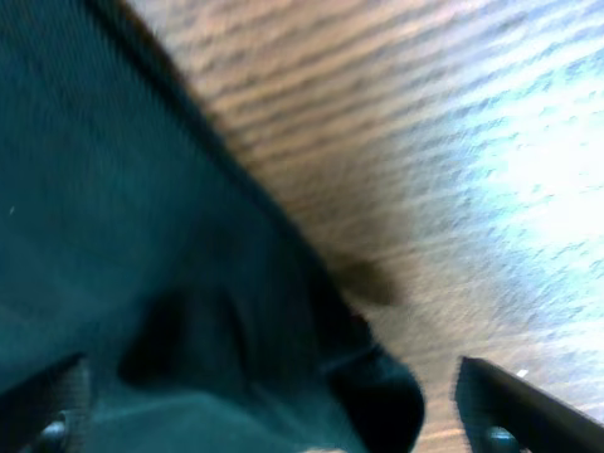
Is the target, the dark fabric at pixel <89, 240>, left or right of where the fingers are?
Confirmed: left.
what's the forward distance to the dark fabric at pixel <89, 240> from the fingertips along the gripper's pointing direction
12 mm or so.
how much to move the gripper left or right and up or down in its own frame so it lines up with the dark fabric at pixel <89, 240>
It's 45 mm left and 28 mm up in the gripper's frame.
